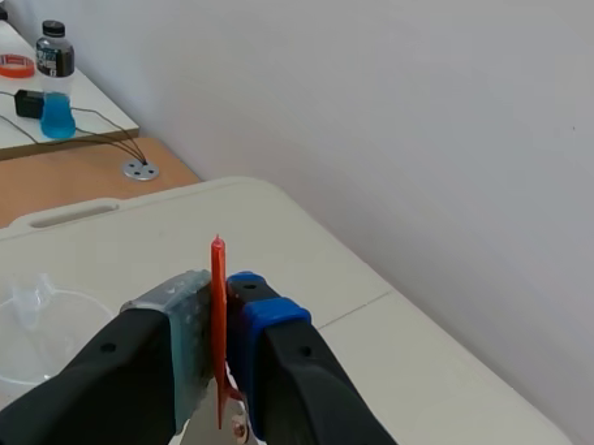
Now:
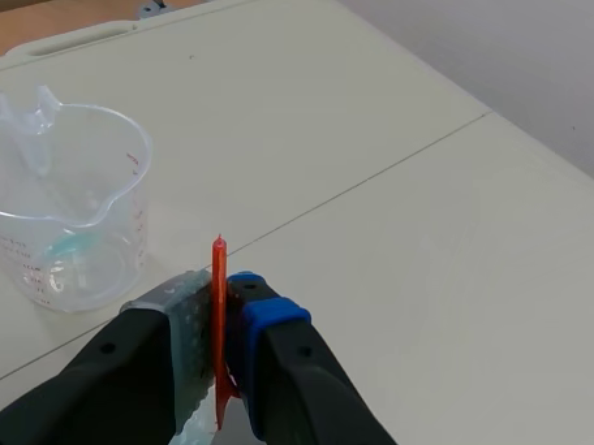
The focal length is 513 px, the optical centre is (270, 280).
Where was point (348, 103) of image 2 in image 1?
[281, 279]
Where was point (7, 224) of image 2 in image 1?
[8, 386]
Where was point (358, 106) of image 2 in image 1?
[289, 281]
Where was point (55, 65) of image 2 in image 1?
[51, 236]
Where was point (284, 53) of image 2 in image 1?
[235, 234]
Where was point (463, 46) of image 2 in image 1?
[384, 227]
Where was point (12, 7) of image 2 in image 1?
[16, 156]
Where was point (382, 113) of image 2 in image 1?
[307, 289]
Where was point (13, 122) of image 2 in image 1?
[19, 303]
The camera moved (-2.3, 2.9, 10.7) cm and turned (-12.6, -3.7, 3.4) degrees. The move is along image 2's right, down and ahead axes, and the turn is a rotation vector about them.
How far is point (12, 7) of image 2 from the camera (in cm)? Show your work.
Same point in image 1: (16, 156)
Lens distortion: too large to triangulate
Depth by eye ≈ 84.8 cm
